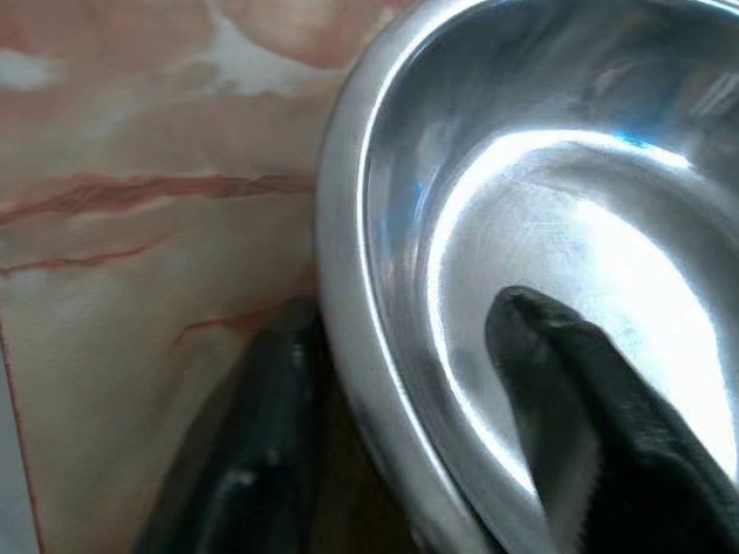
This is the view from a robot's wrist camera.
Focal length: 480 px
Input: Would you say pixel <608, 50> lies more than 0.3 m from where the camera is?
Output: No
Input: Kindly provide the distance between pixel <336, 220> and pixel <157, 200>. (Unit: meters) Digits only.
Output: 0.069
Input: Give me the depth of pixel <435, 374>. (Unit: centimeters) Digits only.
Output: 10.7
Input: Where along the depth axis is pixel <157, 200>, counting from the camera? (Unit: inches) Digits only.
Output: 4.8
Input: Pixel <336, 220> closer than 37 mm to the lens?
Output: No
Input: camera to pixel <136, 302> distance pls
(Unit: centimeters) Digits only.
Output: 10.6
